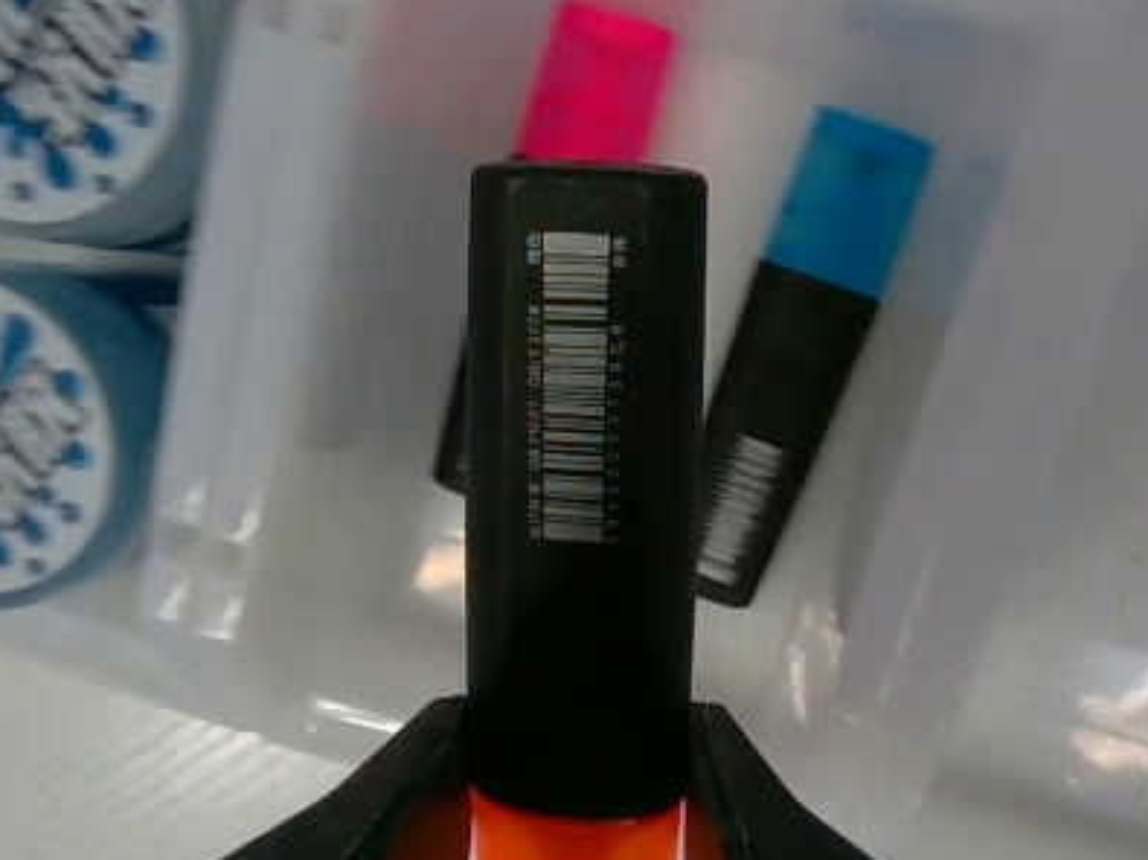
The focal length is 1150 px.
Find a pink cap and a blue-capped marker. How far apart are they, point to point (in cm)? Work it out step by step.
Pink cap: pixel (600, 85), depth ~ 23.2 cm
Blue-capped marker: pixel (858, 184), depth ~ 23.1 cm
Offset in the image plane ~ 5.6 cm
Depth offset = 23.2 - 23.1 = 0.1 cm
Total distance = sqrt(offset in the image plane**2 + depth offset**2) = sqrt(5.6**2 + 0.1**2) = 5.6 cm
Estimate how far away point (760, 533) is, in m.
0.254
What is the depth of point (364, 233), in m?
0.193
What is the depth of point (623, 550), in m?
0.126
